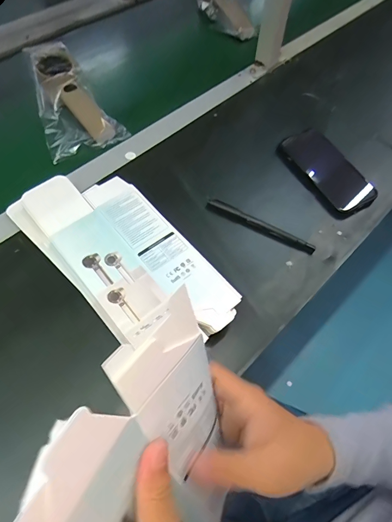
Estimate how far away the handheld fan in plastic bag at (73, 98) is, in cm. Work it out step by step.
Edge pixels: (58, 41), (95, 147)
Actual size ≈ 16.6 cm
Size in the image = √((95 − 58)² + (147 − 41)²) = 112 px
Focal length ≈ 360 px
Depth = focal length × actual size ÷ size in the image = 360 × 16.6 ÷ 112 = 53.4 cm
